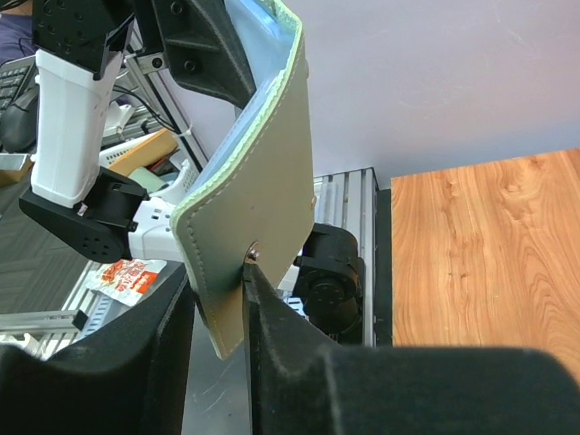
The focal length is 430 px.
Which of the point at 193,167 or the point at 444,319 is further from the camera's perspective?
the point at 193,167

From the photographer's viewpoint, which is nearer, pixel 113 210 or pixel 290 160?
pixel 290 160

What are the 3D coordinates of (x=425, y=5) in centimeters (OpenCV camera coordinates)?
(17.6, -27.9, 58.8)

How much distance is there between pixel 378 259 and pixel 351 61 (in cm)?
29.5

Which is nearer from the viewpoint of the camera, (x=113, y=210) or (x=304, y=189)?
(x=304, y=189)

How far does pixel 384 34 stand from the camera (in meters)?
0.620

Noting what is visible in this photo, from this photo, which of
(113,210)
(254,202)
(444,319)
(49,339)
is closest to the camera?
(254,202)

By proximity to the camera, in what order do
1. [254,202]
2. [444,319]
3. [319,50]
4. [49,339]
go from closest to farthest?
[254,202] → [444,319] → [319,50] → [49,339]

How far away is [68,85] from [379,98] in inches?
19.01

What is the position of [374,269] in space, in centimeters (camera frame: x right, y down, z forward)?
(11.9, 7.4, 63.5)

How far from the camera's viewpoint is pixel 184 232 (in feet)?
0.362

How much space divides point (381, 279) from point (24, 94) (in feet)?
1.739

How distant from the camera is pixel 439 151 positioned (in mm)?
739

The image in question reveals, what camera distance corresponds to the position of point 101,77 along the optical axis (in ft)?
1.090

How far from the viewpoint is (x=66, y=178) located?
409 millimetres

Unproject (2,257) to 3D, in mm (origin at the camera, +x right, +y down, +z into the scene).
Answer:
(-1948, 273, 2695)

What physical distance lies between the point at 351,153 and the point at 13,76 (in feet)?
1.781

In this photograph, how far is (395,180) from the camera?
0.743m

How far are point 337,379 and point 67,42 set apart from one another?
353 millimetres

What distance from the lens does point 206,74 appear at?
219 mm

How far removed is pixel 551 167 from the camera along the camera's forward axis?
0.656m

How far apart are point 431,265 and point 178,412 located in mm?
542

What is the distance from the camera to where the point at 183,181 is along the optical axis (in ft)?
2.572
